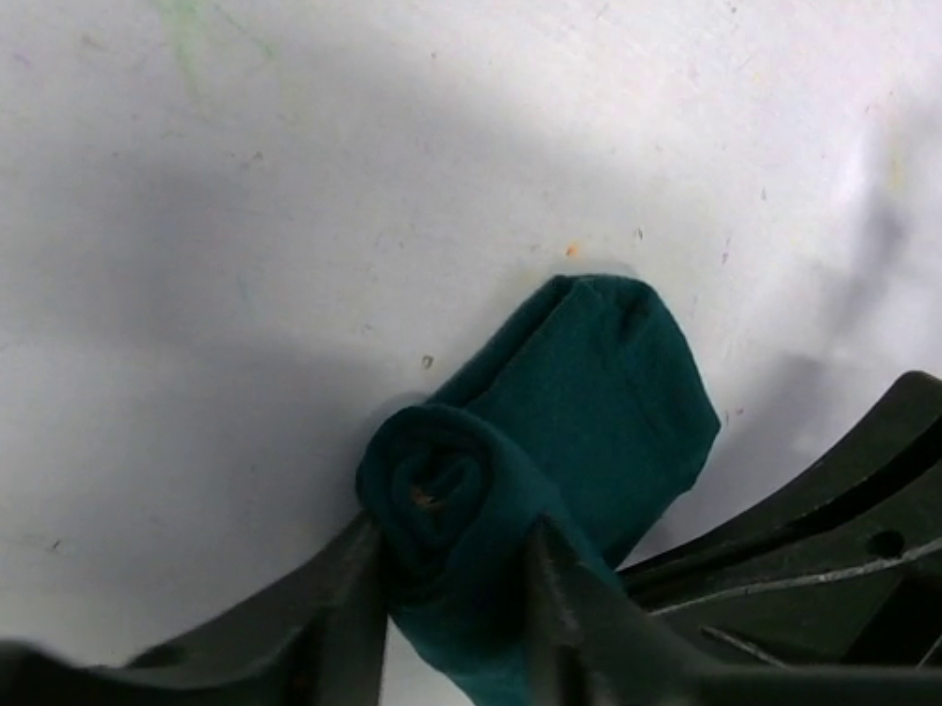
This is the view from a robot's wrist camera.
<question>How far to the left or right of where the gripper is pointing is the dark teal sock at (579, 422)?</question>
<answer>Right: 27 mm.</answer>
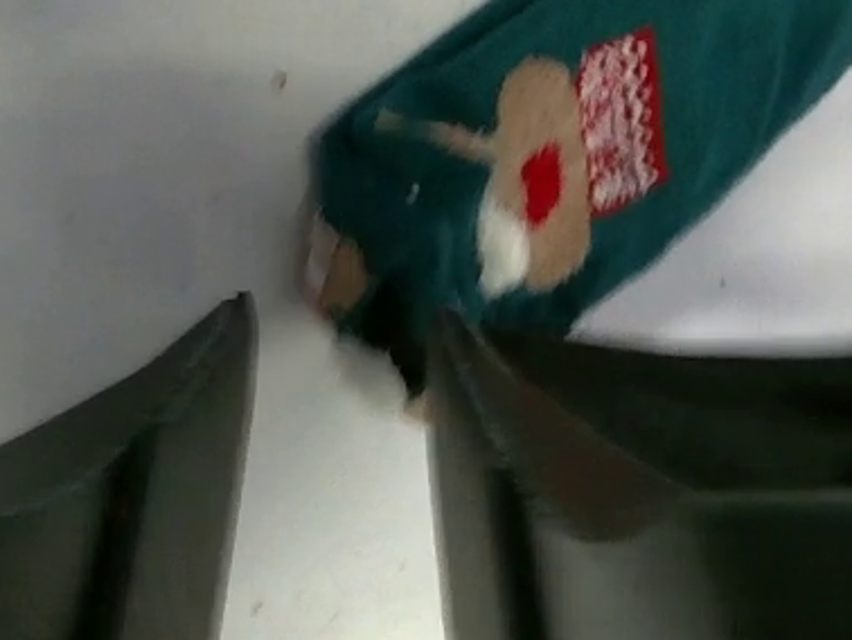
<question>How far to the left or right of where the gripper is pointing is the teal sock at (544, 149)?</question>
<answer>Right: 40 mm.</answer>
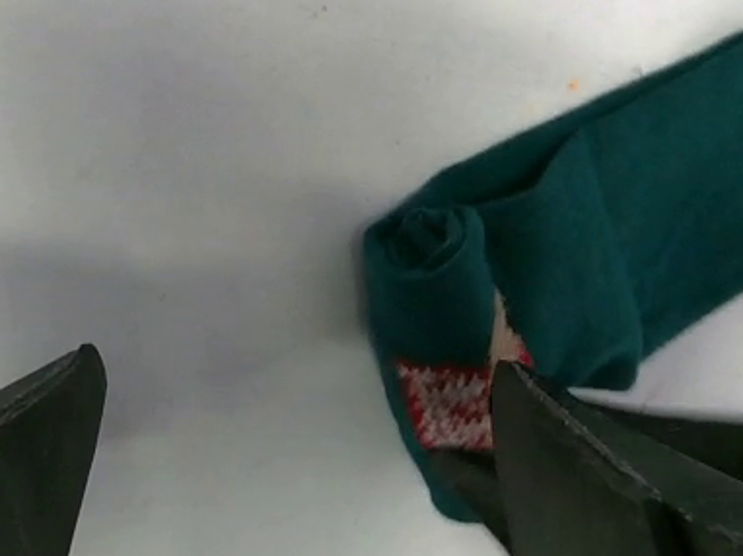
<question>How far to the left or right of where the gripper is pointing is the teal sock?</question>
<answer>Right: 88 mm.</answer>
